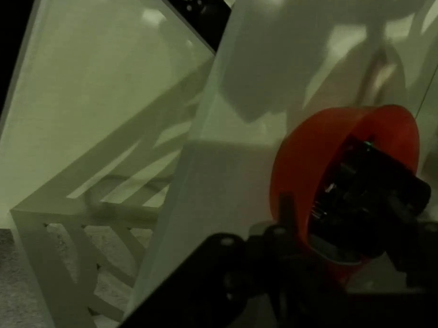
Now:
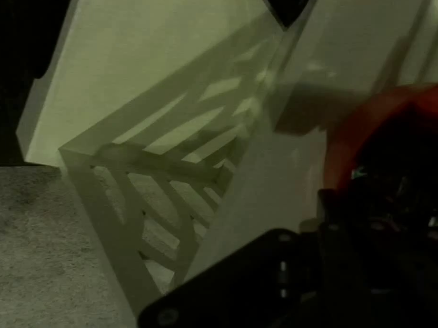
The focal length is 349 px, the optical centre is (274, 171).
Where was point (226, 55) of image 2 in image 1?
[176, 101]
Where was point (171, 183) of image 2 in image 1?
[131, 231]
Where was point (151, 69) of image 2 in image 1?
[100, 122]
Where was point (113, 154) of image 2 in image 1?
[69, 208]
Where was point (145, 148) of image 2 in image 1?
[102, 198]
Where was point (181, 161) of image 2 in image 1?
[141, 208]
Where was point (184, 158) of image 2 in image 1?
[145, 204]
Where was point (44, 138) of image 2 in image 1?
out of view
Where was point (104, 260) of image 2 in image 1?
[50, 321]
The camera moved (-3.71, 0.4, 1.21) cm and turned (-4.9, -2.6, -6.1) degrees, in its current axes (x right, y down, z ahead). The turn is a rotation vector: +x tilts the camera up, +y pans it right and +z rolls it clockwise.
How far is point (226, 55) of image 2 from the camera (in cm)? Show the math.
In image 1: (176, 101)
Lens distortion: small
Corrected for the turn = (176, 101) rotated by (4.9, 2.6, 6.1) degrees = (201, 61)
Disparity in x = 201 - 226 = -25 px
Pixels from centre = 201 - 274 = -73 px
Depth = (focal length * move right - pixels from centre * move ahead) / disparity = (349 * (-3.71) - (-73) * 1.21) / (-25) = (-1294.79 - (-88.33)) / (-25) = -1206.46 / (-25) = 48.3 cm
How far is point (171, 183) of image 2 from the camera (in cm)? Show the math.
In image 1: (131, 231)
Lens distortion: small
Corrected for the turn = (131, 231) rotated by (4.9, 2.6, 6.1) degrees = (147, 186)
Disparity in x = 147 - 171 = -24 px
Pixels from centre = 147 - 274 = -127 px
Depth = (focal length * move right - pixels from centre * move ahead) / disparity = (349 * (-3.71) - (-127) * 1.21) / (-24) = (-1294.79 - (-153.67)) / (-24) = -1141.12 / (-24) = 47.5 cm
